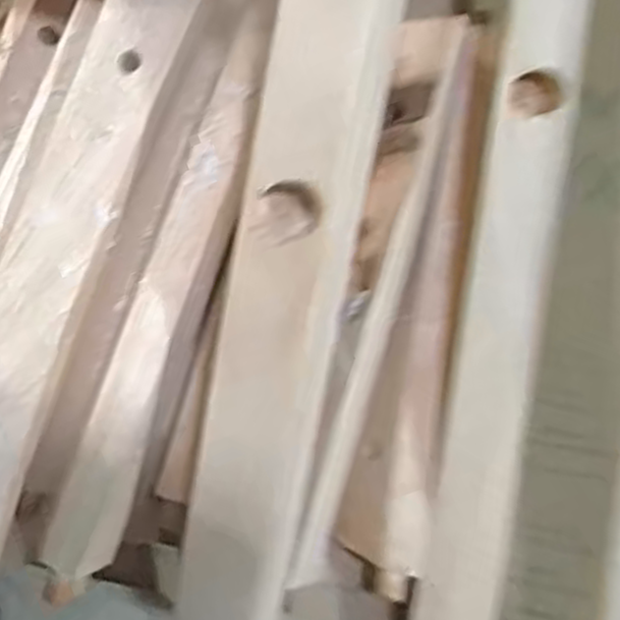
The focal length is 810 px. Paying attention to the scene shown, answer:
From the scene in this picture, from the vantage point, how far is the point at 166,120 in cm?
32.9

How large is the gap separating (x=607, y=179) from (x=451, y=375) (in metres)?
0.15

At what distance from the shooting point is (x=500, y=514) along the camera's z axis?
369mm

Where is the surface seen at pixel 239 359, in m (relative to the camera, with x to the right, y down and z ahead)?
(-0.025, 0.016, 0.280)

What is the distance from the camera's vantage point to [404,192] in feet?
1.17

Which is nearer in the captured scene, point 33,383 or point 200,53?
point 33,383

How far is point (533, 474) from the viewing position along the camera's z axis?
43.0cm

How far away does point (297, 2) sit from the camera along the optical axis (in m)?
0.25

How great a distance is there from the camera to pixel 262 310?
27.5 cm

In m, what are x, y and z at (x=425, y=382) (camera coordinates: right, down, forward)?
(0.048, 0.029, 0.379)

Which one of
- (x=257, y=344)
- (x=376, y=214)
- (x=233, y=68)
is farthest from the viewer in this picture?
(x=376, y=214)

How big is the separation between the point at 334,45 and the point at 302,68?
1.2 centimetres

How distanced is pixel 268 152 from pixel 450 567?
0.20 meters

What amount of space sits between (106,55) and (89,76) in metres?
0.01

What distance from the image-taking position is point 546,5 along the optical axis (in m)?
0.35

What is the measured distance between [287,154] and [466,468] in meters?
0.17

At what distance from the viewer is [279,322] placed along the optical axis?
273mm

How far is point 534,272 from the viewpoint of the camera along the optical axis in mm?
361

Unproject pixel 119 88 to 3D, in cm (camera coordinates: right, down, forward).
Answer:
(-7.4, -8.6, 29.9)

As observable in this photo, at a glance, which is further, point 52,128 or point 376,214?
point 376,214

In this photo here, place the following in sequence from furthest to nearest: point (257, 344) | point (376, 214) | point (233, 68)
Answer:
point (376, 214)
point (233, 68)
point (257, 344)

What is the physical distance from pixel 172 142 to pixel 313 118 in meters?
0.10

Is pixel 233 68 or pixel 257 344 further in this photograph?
pixel 233 68
